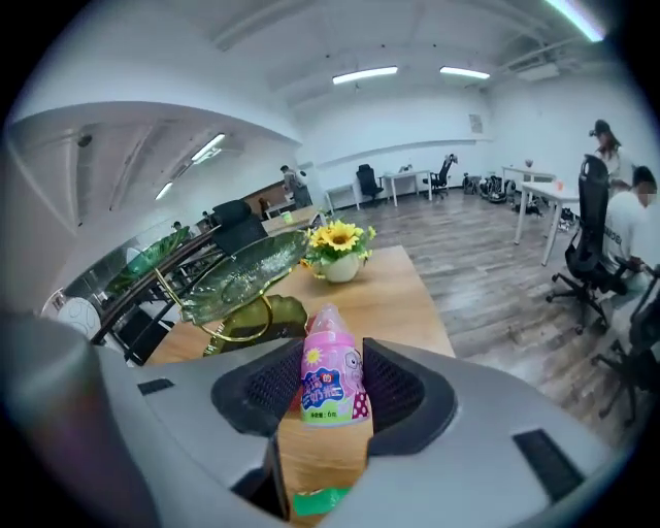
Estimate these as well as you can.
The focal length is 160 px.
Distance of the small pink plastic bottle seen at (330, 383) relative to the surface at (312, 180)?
4.74 m
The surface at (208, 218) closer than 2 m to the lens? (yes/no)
no
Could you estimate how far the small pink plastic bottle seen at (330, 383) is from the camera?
0.08 m
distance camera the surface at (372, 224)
3.00 m
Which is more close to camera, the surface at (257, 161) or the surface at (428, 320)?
the surface at (428, 320)
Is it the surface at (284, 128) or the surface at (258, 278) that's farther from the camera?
the surface at (284, 128)
